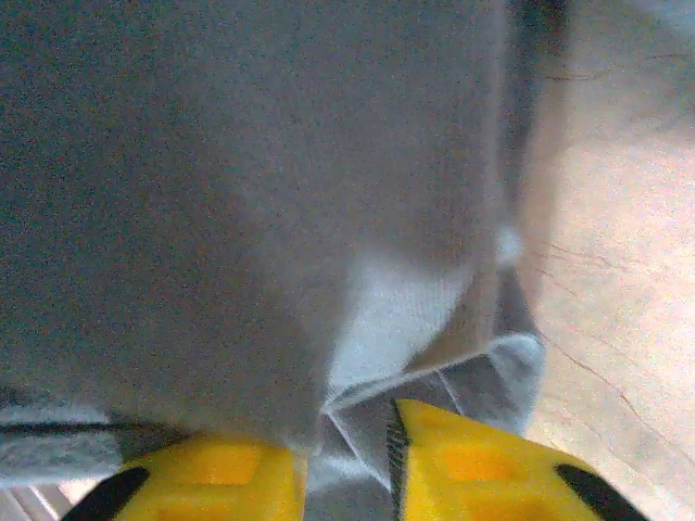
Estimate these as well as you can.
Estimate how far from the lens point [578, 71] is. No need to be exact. 12 centimeters
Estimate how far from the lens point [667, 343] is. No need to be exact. 11 centimeters
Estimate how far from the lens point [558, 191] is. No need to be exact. 12 centimeters
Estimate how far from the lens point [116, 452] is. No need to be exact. 7 centimeters
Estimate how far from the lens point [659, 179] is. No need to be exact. 11 centimeters
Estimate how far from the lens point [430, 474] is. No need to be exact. 6 centimeters
